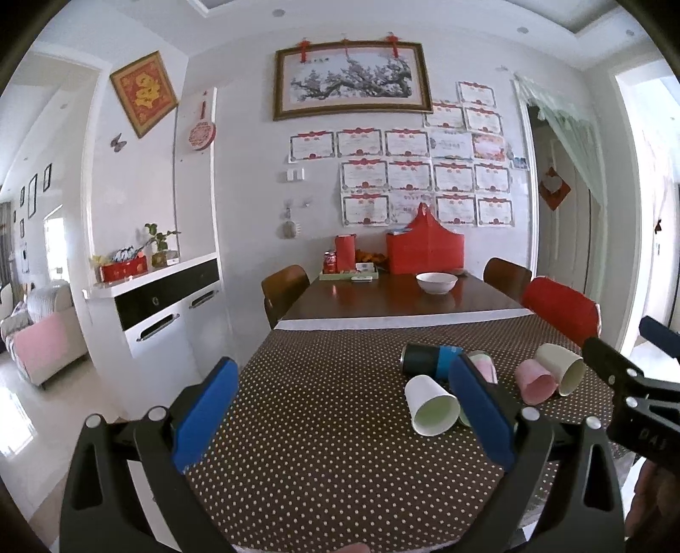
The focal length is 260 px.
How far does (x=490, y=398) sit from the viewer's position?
73 mm

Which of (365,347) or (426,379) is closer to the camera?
(426,379)

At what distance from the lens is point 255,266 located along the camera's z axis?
1.609m

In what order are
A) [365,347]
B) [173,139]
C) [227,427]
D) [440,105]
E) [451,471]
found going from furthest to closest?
1. [173,139]
2. [440,105]
3. [365,347]
4. [227,427]
5. [451,471]

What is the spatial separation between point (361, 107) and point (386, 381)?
1.484m

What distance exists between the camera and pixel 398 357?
55.7cm

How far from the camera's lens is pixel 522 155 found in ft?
4.122

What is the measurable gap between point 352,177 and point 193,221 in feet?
3.596

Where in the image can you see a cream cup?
(560, 367)

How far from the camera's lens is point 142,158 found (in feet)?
3.694

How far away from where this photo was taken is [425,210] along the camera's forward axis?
1.280 m

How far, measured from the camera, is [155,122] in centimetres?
114.3

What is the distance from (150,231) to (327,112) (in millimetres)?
1231

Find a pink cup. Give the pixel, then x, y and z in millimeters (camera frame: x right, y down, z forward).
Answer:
(536, 381), at (329, 163, 329)

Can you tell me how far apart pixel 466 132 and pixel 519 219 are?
2.130ft

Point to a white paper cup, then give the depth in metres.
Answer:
[429,404], 0.340 metres

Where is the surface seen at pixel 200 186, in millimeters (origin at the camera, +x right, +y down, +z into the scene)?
(-941, -652, 1473)

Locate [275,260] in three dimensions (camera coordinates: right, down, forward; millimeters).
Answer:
(-411, -149, 1590)

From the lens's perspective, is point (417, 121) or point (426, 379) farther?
point (417, 121)

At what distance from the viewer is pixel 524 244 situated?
1409mm
